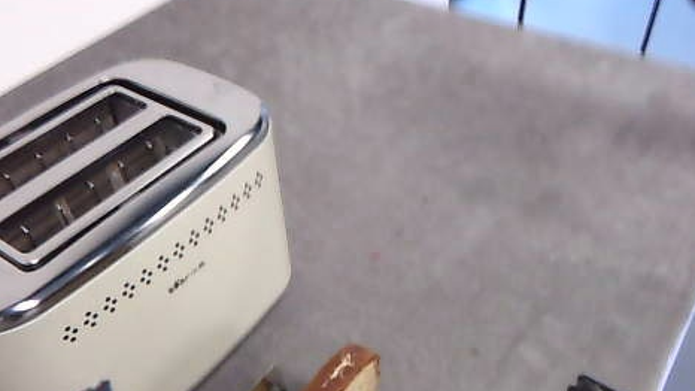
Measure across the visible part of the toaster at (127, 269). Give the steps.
Real size ~ 21.9 cm
Endpoints: (9, 122), (210, 371)
Size in the image = sqrt((210 - 9)**2 + (371 - 122)**2) = 320 px
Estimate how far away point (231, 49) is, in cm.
87.0
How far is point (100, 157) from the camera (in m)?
0.432
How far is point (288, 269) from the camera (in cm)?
56.2
